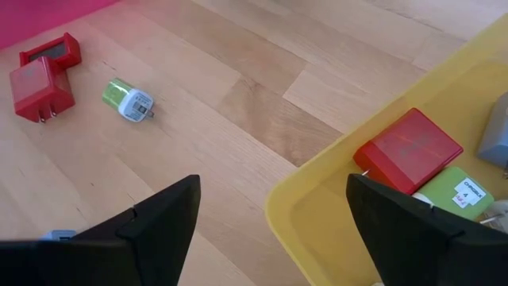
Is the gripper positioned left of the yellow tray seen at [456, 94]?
yes
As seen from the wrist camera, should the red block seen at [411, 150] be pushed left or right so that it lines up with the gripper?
left
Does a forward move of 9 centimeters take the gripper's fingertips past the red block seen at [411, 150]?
yes
